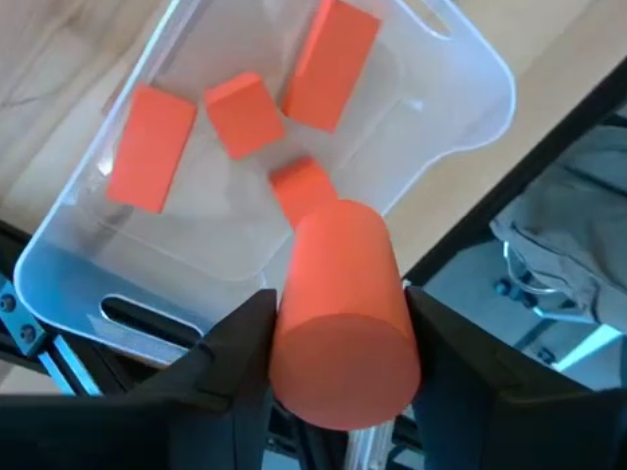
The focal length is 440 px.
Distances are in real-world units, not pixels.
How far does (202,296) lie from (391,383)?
22.6 centimetres

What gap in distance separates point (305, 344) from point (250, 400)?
1.4cm

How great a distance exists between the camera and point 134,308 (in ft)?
0.72

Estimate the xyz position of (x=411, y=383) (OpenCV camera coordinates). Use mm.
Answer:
(19, 28, 83)

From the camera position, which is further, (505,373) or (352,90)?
(352,90)

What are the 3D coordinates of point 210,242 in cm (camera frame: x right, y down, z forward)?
(-6.5, 0.5, 27.1)

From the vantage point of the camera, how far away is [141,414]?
3.5 cm

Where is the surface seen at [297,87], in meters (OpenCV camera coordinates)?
(-0.008, -0.074, 0.219)

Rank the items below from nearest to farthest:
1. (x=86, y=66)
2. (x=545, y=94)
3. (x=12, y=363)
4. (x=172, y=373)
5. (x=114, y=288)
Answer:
(x=172, y=373) → (x=86, y=66) → (x=114, y=288) → (x=12, y=363) → (x=545, y=94)

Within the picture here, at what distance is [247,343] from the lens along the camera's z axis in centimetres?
7.5

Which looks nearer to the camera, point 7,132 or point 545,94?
point 7,132

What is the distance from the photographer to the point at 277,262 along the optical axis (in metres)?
0.29

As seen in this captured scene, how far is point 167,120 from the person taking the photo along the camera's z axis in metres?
0.21

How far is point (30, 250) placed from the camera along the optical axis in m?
0.16

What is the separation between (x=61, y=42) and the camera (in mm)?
199

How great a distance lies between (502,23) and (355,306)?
0.24m

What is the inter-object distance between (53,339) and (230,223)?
114mm

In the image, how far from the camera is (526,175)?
1.034 feet

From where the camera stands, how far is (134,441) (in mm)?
35

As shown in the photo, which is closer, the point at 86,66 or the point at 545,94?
the point at 86,66

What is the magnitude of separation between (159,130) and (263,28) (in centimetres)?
7.5

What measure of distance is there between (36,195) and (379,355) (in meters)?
0.23

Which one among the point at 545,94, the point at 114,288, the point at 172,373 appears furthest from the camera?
the point at 545,94
